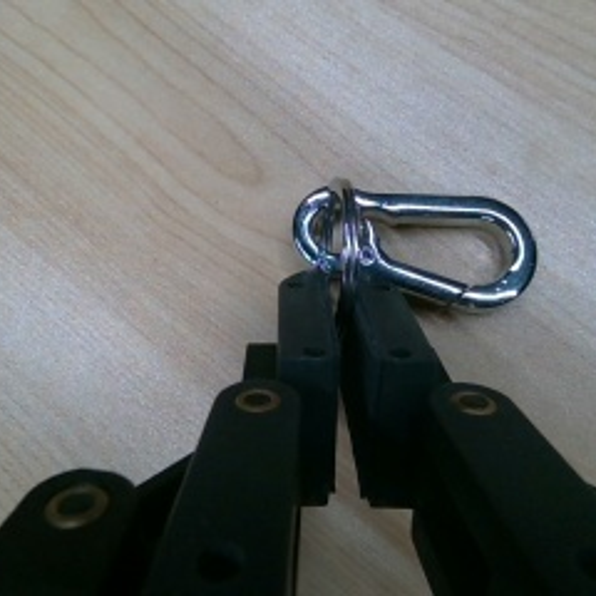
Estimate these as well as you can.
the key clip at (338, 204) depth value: 0.10 m
